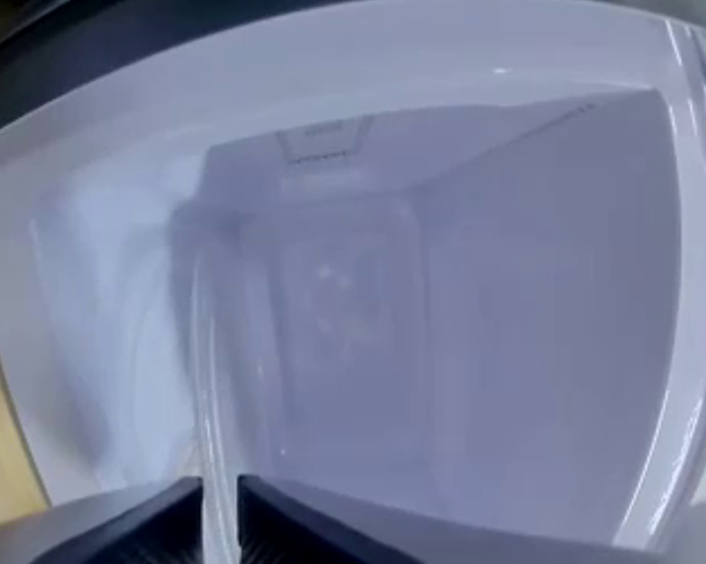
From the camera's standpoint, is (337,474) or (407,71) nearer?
(407,71)

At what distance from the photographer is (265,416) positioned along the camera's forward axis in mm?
335

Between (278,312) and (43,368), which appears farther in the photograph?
(278,312)

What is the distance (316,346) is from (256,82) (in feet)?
0.990

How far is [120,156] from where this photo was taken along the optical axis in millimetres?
82

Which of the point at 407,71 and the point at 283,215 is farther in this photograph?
the point at 283,215

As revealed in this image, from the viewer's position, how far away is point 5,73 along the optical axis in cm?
3.6

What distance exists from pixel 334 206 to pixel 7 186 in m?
0.288

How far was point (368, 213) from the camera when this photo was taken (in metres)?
0.341

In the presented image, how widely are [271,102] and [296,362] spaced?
0.304 m

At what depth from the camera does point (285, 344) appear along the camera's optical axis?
34.2cm

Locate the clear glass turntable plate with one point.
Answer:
(215, 395)

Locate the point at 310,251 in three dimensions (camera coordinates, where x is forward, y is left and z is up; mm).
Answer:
(339, 41, 30)

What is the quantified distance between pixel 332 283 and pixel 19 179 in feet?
0.959

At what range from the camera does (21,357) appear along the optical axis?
0.068 meters

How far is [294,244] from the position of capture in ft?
1.101

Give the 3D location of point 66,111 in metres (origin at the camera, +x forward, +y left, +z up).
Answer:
(0.058, 0.064, 0.044)

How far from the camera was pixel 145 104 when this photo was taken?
2.43 inches
